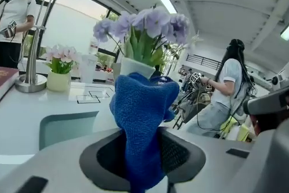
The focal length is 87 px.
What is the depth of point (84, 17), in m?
1.973
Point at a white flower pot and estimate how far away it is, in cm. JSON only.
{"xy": [133, 66], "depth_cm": 12.2}
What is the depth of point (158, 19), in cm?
9.9
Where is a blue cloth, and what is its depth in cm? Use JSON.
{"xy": [142, 119], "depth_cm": 7.4}
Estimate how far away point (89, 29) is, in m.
2.236
